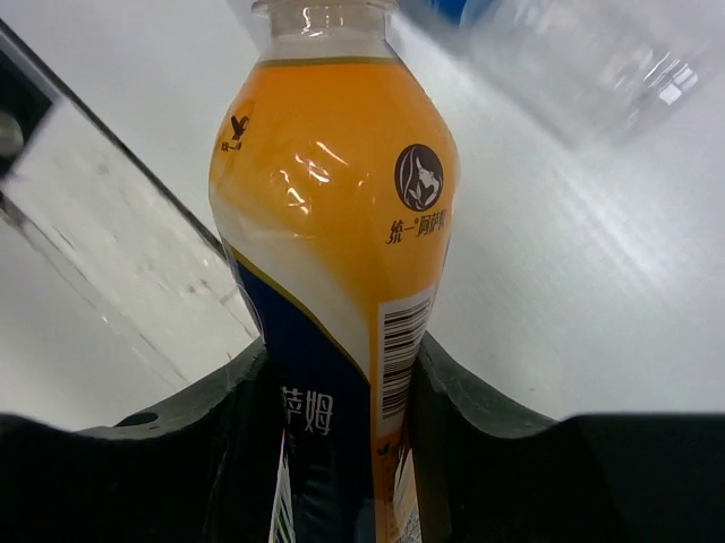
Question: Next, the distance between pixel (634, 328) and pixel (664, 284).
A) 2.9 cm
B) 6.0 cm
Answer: A

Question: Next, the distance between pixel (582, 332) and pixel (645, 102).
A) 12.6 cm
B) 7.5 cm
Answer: A

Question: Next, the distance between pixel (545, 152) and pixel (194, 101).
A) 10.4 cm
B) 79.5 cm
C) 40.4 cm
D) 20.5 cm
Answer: D

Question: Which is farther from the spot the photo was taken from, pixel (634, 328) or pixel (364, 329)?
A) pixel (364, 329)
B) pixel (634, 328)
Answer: B

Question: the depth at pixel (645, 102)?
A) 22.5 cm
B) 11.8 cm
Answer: A

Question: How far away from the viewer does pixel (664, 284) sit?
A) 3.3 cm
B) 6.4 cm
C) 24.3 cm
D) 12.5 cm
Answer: C

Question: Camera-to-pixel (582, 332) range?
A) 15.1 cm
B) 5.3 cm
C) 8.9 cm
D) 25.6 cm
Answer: D

